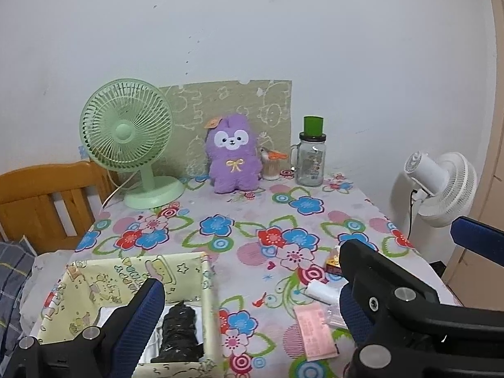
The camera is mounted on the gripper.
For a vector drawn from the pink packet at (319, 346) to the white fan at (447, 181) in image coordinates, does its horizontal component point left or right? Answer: Right.
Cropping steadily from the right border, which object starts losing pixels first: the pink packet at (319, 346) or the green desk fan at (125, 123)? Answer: The pink packet.
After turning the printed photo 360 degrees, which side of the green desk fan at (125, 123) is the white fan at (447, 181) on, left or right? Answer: Right.
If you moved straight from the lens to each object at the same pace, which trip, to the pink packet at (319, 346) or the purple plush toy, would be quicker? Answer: The pink packet.
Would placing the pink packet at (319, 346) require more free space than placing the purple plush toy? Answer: No.
